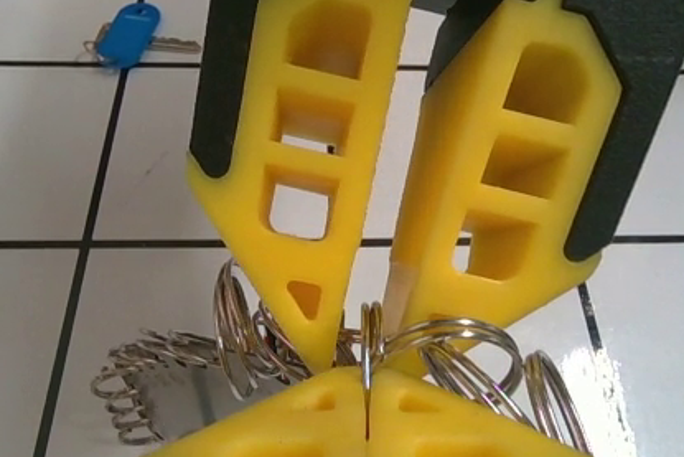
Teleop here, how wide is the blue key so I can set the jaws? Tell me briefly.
Around 2.4 centimetres, I'd say.
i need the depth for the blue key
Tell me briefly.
The blue key sits about 32.2 centimetres away.
